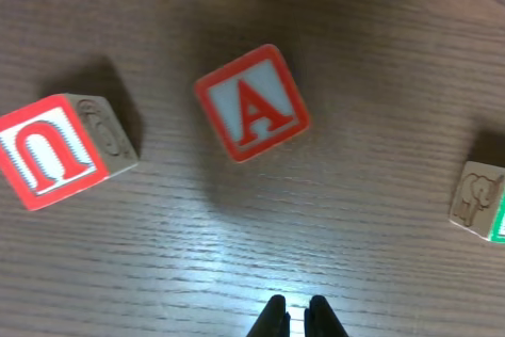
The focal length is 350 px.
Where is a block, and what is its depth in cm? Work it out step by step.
Position in the image: (59, 145)
Opposite edges: (37, 101), (79, 191)
Span in pixels = √((79 - 37)² + (191 - 101)²) = 99 px
Real span ≈ 3.0 cm
Distance = focal length · real span / span in pixels = 350 · 3.0 / 99 = 10.6 cm
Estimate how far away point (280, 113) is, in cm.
11.5
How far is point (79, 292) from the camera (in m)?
0.154
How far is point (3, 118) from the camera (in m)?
0.108
